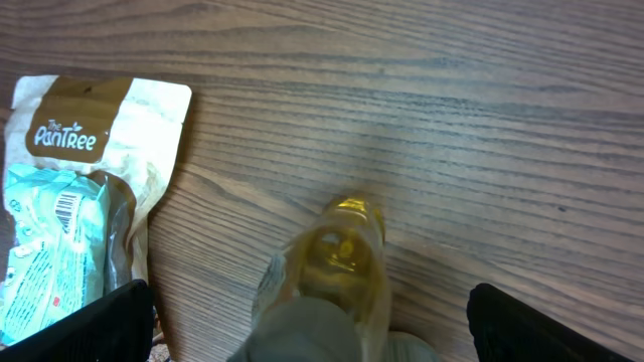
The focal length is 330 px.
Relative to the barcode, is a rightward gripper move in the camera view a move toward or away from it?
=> Away from
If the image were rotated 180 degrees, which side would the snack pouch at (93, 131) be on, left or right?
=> Right
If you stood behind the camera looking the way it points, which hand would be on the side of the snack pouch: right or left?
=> Left
